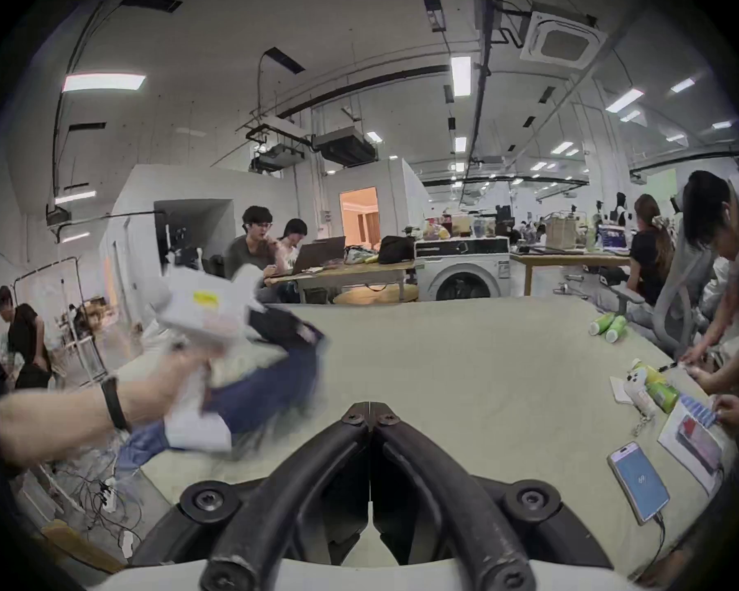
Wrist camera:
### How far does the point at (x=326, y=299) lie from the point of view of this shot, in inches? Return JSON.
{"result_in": 79.6}

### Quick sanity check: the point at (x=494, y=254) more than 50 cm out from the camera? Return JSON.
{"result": true}

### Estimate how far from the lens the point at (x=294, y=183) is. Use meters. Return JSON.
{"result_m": 5.923}

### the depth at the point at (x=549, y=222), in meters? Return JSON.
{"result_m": 1.149}

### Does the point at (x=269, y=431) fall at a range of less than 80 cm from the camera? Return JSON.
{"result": true}

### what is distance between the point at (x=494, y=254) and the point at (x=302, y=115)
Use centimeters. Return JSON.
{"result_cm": 649.6}

